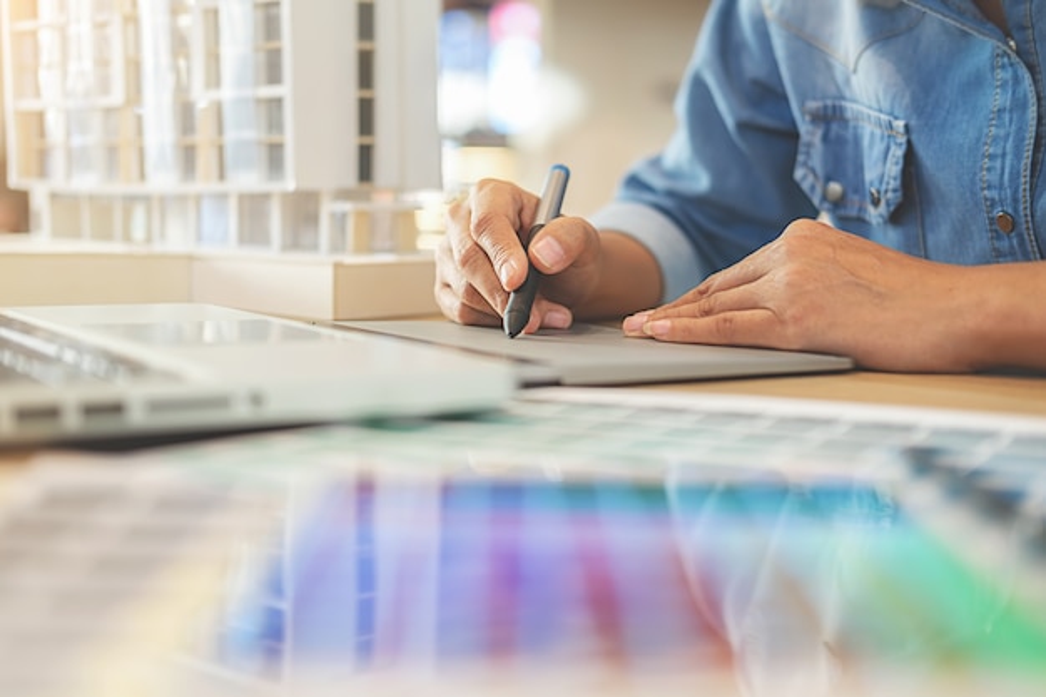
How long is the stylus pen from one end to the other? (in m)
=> Roughly 0.13 m.
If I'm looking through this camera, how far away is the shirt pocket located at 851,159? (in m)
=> It's 1.66 m away.
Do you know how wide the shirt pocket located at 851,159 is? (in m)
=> Roughly 0.11 m.
